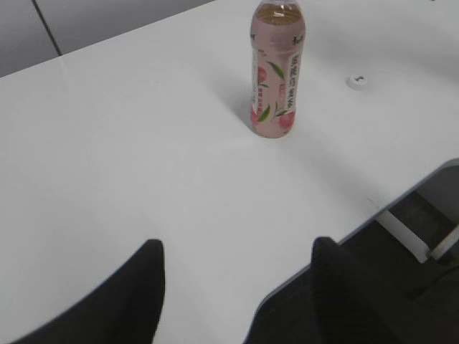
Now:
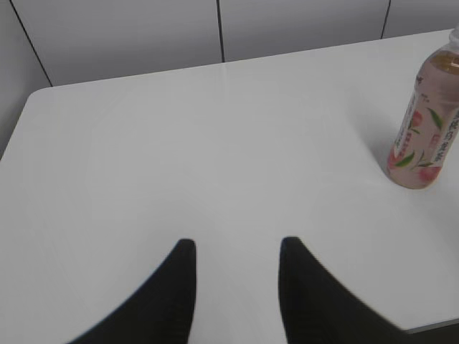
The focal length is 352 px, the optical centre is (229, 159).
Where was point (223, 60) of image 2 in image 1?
[59, 53]
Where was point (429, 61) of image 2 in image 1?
[256, 16]
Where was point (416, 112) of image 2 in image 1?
[259, 67]
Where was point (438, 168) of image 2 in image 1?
[293, 113]
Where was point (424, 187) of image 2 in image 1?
[286, 133]
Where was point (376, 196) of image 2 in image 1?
[249, 154]
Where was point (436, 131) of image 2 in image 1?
[280, 81]
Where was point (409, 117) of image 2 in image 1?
[255, 73]
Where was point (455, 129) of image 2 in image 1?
[295, 75]
